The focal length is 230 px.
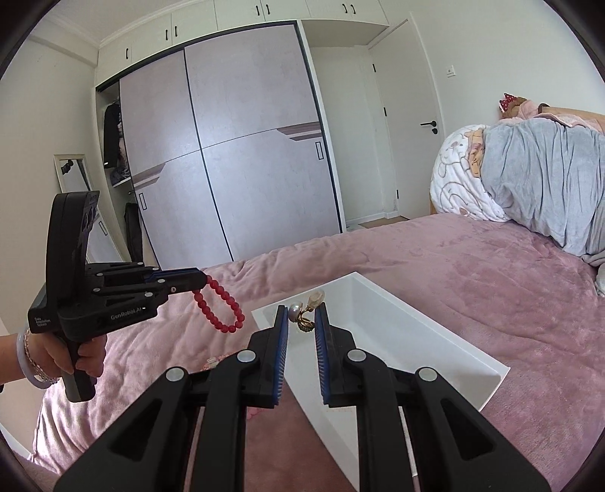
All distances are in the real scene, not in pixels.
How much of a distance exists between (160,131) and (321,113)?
126.5cm

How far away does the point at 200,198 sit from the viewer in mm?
1615

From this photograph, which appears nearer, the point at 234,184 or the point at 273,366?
the point at 273,366

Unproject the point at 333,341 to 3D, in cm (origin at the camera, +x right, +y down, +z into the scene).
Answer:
(1.2, 3.5, 8.4)

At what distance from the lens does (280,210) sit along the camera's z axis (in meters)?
1.754

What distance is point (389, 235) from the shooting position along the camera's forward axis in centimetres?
66.3

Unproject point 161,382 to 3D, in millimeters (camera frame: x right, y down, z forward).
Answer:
(-44, 41, 54)

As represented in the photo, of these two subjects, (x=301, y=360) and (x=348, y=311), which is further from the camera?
(x=348, y=311)

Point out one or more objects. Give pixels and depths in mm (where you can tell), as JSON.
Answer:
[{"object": "wardrobe", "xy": [227, 151], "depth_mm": 1529}, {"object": "bin", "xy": [488, 369]}]

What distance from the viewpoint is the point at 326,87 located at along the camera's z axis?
6.436 ft

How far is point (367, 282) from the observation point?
351 mm

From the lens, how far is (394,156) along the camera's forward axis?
2253 mm

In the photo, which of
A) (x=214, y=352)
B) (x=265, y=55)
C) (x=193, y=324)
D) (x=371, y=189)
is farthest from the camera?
(x=371, y=189)

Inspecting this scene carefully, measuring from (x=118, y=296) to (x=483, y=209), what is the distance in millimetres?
971

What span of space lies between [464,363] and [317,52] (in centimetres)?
276.4

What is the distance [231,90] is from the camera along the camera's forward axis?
1.362 m

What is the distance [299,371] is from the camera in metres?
0.330

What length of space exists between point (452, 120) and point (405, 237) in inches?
55.69
